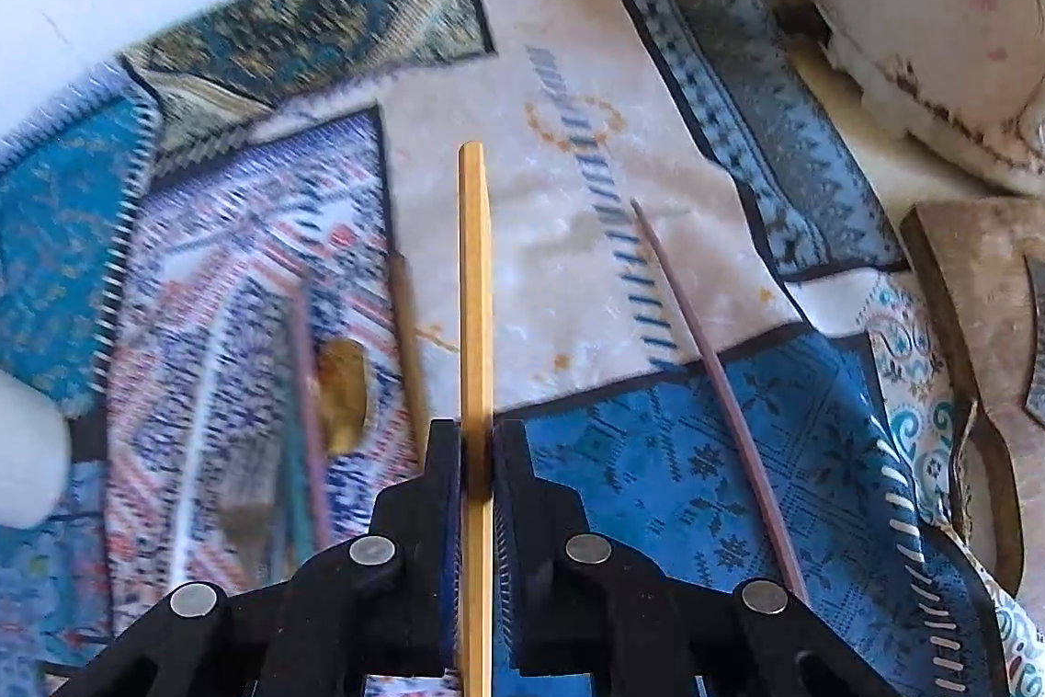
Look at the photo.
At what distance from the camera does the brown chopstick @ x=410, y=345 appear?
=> 23.7 centimeters
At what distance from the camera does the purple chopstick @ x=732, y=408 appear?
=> 19.7 centimeters
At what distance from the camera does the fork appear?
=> 21.8 centimeters
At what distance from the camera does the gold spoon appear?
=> 22.6 centimeters
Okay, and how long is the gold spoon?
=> 4.9 centimeters
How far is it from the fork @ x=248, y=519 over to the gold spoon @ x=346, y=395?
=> 7.1 centimeters
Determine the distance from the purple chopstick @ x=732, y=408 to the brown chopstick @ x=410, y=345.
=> 13.3 centimeters
